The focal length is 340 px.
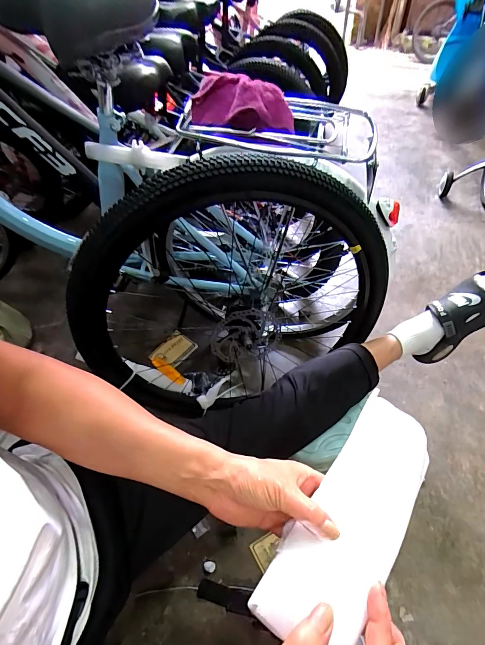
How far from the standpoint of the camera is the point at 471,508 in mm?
741

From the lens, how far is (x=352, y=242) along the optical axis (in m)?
0.657

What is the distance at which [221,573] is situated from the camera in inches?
26.89

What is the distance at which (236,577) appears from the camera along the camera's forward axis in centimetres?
67.4

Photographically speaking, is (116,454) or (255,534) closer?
(116,454)

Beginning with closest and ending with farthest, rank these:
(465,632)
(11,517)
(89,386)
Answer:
1. (11,517)
2. (89,386)
3. (465,632)

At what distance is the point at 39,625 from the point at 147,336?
934 millimetres

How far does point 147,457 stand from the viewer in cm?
34.1

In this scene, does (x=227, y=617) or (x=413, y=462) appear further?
(x=227, y=617)

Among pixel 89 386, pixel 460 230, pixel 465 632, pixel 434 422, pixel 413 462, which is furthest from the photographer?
pixel 460 230

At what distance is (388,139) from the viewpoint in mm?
2234

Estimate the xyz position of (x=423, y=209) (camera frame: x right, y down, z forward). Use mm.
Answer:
(843, -499, 1591)

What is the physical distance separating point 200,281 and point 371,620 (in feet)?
2.654

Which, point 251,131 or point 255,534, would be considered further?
point 255,534

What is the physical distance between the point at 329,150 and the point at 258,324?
0.331 meters

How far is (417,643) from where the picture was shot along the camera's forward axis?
58.3cm

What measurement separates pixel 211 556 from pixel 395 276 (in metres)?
1.144

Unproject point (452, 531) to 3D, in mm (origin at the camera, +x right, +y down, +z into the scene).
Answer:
(502, 503, 711)

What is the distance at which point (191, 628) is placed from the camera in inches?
24.52

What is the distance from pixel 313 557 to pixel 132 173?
710 mm

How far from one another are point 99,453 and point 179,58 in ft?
2.842

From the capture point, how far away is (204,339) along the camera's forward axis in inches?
43.85

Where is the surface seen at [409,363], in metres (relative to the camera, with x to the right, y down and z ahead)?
(0.553, 0.142, 1.065)
